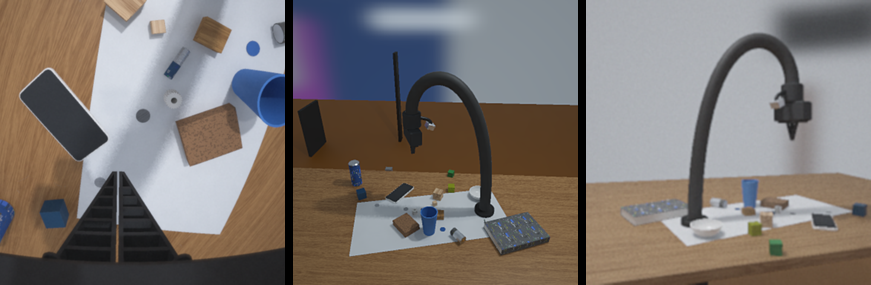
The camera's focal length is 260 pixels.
Of the cube at (157, 26) and the box at (209, 134), nearest the camera position is the cube.
In this image, the depth of the block at (125, 7) is roughly 11in.
From where the picture was taken, the gear at (173, 101) is about 15in away.
In camera coordinates, the cup at (272, 97) has a depth of 13in.
Comparing how far point (250, 101) and the phone at (63, 114) are from the camera, the farther is the phone at (63, 114).
Point (0, 97) is at a depth of 14in.
Measured from the camera, the closer of point (149, 239) and the coin at (142, 116) is point (149, 239).
Comparing the battery at (177, 63) with point (208, 252), the nearer to the camera is the battery at (177, 63).
